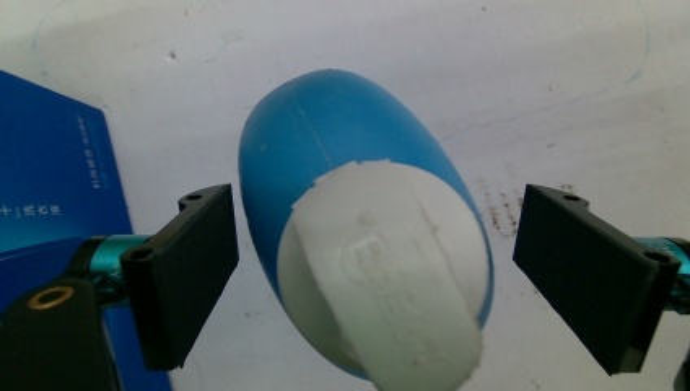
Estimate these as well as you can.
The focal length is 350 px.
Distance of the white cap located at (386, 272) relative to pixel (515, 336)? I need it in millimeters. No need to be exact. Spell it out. two hundred twenty-five millimetres
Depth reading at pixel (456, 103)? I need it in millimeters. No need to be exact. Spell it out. two hundred forty-four millimetres
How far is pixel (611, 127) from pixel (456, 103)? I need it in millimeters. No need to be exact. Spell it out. one hundred eight millimetres
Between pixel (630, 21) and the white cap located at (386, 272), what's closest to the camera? the white cap located at (386, 272)
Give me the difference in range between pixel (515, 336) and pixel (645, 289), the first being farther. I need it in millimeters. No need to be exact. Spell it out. one hundred seventy-six millimetres
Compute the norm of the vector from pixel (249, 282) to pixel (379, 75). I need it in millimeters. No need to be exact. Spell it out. one hundred sixty-nine millimetres
